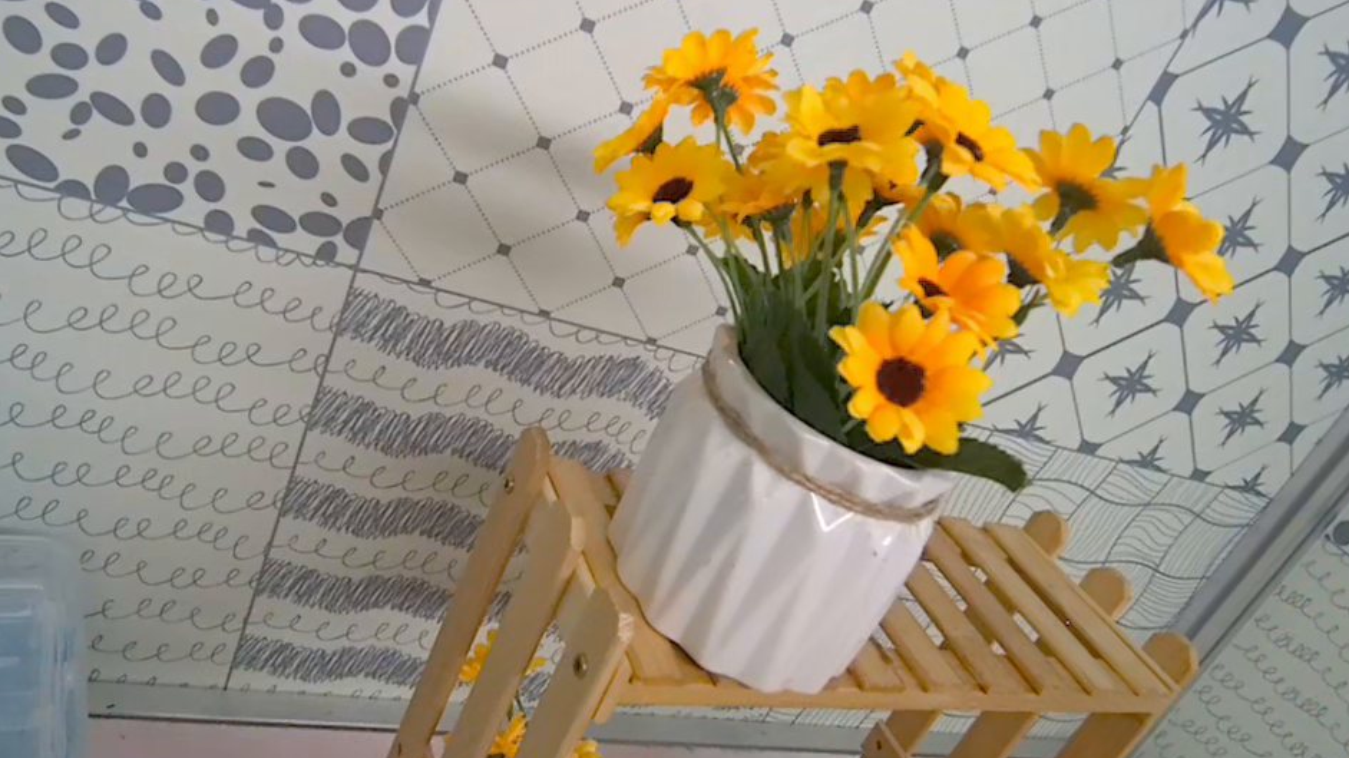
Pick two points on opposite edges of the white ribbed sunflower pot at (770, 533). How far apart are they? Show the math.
Real span ≈ 8.5 cm
Edge pixels: (644, 452), (887, 607)
Span in the image = √((887 - 644)² + (607 - 452)²) = 288 px
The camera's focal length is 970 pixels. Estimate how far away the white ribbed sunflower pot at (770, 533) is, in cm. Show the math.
Distance = focal length · real span / span in the image = 970 · 8.5 / 288 = 28.6 cm
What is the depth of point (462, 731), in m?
0.361
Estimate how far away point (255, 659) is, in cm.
58.5
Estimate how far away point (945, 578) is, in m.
0.417
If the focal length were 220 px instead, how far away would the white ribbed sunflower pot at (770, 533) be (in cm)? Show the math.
Distance = focal length · real span / span in the image = 220 · 8.5 / 288 = 6.5 cm
